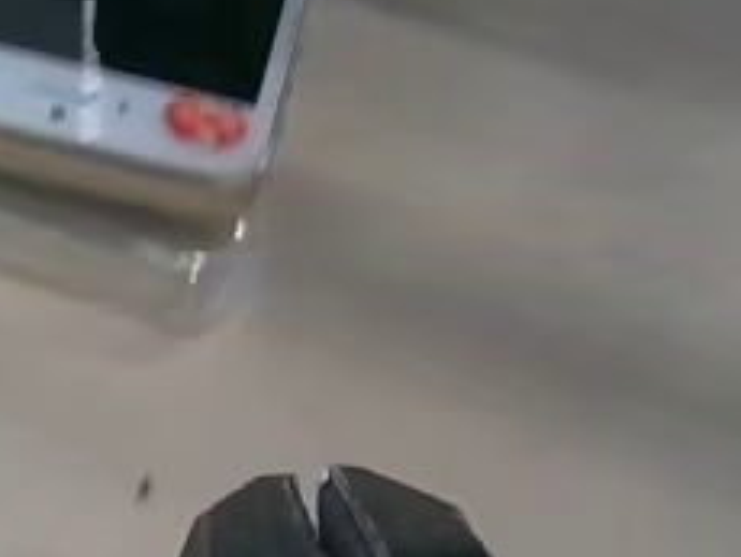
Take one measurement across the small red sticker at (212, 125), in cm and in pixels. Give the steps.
Actual size: about 1.1 cm
Edges: (165, 109), (247, 137)
Size in pixels = sqrt((247 - 165)^2 + (137 - 109)^2) = 87 px
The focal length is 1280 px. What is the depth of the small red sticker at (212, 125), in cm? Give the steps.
Depth = focal length * actual size / size in pixels = 1280 * 1.1 / 87 = 16.2 cm
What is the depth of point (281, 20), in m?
0.178
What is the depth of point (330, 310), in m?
0.167
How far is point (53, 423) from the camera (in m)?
0.145
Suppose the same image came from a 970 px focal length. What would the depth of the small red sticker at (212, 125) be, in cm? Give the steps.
Depth = focal length * actual size / size in pixels = 970 * 1.1 / 87 = 12.3 cm
